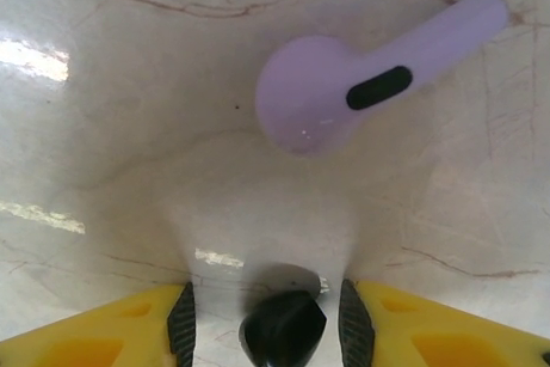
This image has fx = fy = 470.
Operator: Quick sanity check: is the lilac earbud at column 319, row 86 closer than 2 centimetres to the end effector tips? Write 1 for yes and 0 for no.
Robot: 0
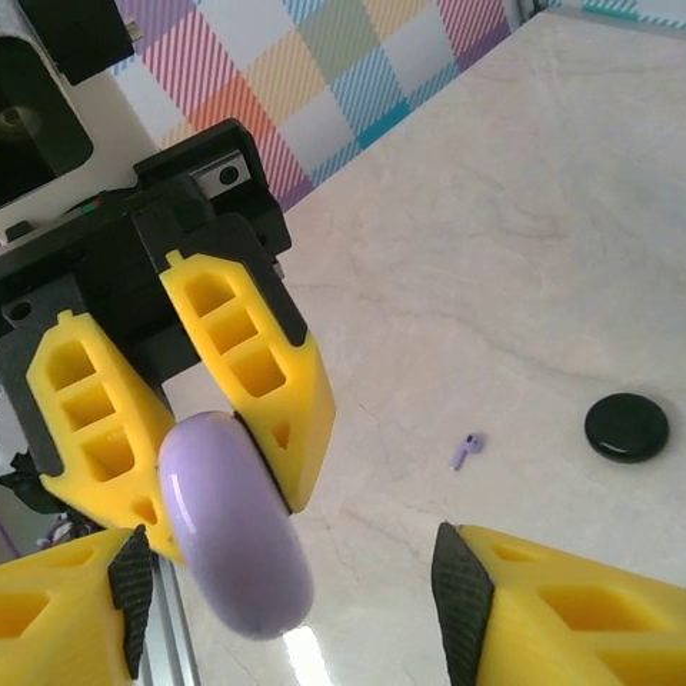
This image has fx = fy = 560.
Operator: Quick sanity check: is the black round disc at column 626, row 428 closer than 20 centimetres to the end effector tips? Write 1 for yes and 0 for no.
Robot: 0
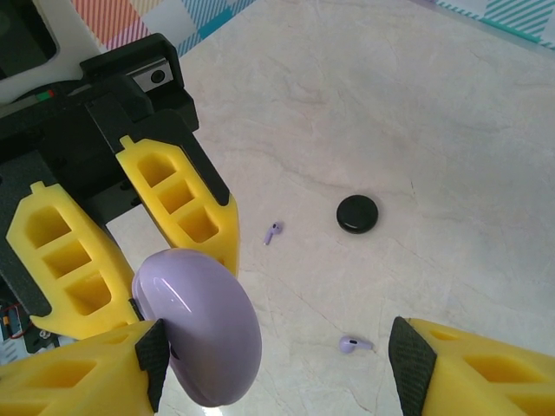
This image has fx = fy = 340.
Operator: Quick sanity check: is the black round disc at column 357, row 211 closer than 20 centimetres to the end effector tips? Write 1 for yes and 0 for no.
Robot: 0
